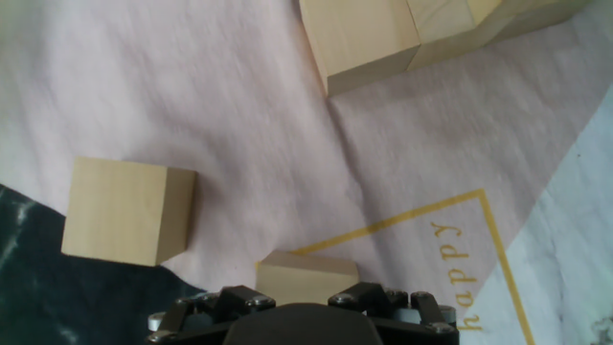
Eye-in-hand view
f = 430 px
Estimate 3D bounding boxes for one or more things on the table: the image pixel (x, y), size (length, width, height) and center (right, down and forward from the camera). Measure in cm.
- wooden block: [119, 211], [6.2, 5.9, 5.8], [-11.2, 2.4, 29.1] cm

